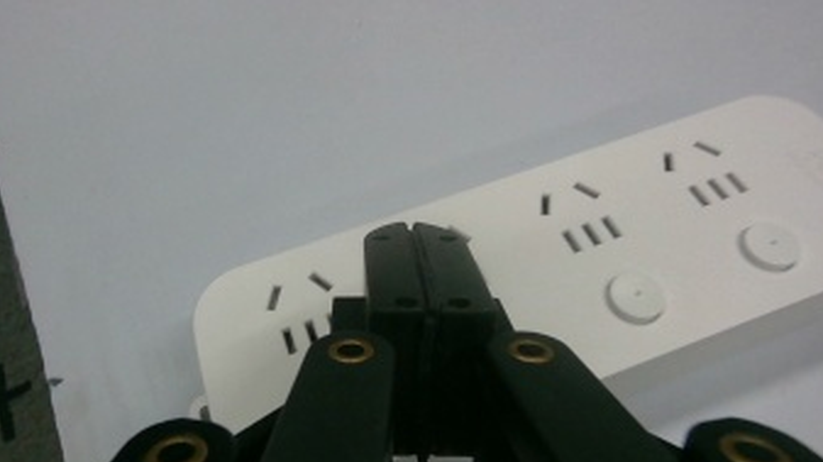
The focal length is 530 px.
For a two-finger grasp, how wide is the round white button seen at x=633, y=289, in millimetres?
approximately 15 mm
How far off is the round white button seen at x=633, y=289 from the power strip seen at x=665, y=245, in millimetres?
approximately 19 mm
